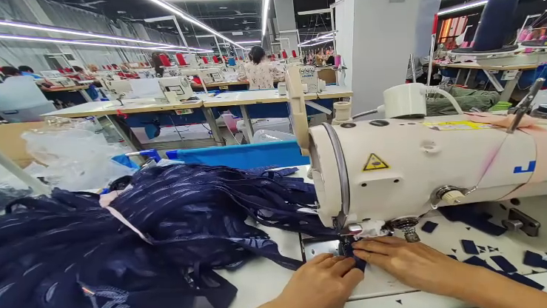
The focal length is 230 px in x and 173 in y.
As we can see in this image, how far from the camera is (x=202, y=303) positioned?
0.275m

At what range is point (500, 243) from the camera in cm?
27.5

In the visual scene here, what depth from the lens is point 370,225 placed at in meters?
0.212

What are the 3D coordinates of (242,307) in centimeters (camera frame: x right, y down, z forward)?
(-3.8, 24.2, 25.8)

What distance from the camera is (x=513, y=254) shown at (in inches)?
10.02

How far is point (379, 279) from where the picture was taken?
258mm

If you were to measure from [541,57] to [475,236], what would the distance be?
482 mm

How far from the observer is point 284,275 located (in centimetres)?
29.0

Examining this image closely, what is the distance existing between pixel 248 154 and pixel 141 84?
1596 mm

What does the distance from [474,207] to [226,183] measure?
0.430 meters

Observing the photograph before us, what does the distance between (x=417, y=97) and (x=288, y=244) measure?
0.314m

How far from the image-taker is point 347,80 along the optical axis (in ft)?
7.211

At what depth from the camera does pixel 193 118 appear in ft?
7.165

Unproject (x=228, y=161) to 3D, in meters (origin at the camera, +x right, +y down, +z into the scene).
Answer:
(-0.146, 0.037, 0.829)

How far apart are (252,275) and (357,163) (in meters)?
0.264

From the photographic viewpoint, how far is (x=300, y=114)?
0.230 m

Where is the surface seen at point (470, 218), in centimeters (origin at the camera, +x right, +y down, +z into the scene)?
(32.6, 14.0, 32.8)
